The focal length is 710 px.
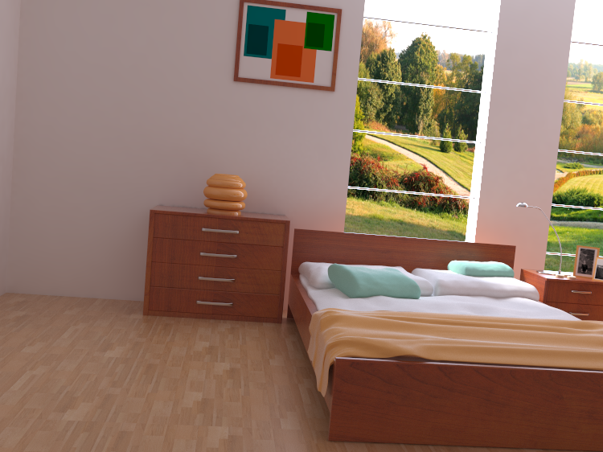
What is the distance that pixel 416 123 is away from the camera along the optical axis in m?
6.76

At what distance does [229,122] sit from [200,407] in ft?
7.42

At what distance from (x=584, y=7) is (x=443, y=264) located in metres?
3.53

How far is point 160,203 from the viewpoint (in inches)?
179

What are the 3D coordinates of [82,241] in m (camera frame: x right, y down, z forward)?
(-1.37, 0.10, 4.52)

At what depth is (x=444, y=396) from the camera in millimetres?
2499

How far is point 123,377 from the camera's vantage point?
3.00m

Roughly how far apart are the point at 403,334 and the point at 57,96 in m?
2.80

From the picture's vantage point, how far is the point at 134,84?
446 cm

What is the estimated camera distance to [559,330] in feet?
9.98

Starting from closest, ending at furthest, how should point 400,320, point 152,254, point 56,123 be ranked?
point 400,320 → point 152,254 → point 56,123

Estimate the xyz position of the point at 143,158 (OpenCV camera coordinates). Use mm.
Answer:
(-989, -425, 4506)

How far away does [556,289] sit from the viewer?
411cm

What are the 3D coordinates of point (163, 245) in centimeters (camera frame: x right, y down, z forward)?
(-80, 11, 416)

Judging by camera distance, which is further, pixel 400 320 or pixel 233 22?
pixel 233 22

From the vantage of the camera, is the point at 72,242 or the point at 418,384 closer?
the point at 418,384

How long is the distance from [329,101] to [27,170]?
1.92m

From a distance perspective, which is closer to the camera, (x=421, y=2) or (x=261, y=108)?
(x=261, y=108)

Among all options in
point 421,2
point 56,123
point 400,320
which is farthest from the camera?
point 421,2

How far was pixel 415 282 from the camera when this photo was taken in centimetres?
373

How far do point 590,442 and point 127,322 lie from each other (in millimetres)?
2484

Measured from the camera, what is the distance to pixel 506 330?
294cm

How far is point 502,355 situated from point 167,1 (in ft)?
9.99
